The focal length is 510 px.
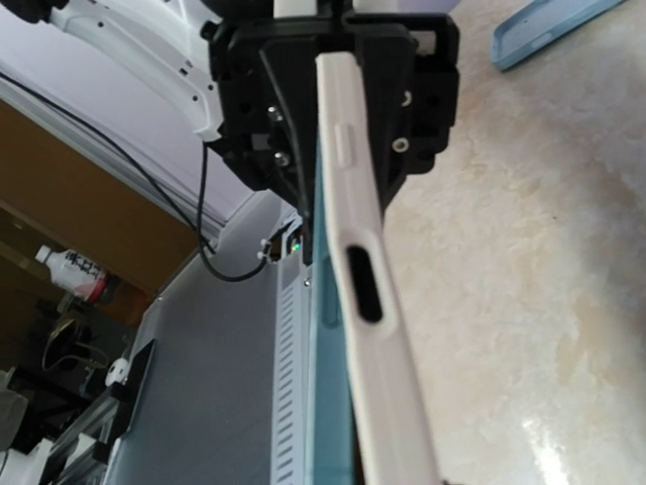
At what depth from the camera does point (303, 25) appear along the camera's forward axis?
19.4 centimetres

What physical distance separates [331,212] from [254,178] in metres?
0.42

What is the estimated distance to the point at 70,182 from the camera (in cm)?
146.0

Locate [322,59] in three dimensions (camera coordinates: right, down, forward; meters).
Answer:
(0.001, -0.057, 0.154)

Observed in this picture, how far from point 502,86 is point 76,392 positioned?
354.5 centimetres

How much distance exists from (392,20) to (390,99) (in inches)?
2.03

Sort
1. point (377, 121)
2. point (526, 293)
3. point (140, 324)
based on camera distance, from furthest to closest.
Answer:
point (140, 324) > point (526, 293) > point (377, 121)

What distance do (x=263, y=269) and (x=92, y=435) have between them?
44.3cm

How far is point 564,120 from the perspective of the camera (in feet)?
1.12

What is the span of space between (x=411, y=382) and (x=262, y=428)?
36.7 cm

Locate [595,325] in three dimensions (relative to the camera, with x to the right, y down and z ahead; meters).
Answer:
(0.141, 0.042, 0.242)

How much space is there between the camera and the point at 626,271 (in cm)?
24.3

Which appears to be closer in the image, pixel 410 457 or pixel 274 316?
pixel 410 457

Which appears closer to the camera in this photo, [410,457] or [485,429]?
[410,457]

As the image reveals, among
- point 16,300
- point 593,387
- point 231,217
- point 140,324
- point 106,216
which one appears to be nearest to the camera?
point 593,387

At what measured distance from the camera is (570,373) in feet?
0.78

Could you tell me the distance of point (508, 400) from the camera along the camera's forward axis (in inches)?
10.16

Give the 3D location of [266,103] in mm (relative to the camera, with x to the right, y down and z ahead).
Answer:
(-21, -57, 206)

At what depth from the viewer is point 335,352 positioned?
9.5cm

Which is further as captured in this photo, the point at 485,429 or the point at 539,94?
the point at 539,94

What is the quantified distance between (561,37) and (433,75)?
0.895ft

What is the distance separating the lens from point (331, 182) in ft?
0.38

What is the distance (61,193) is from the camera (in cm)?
146.2
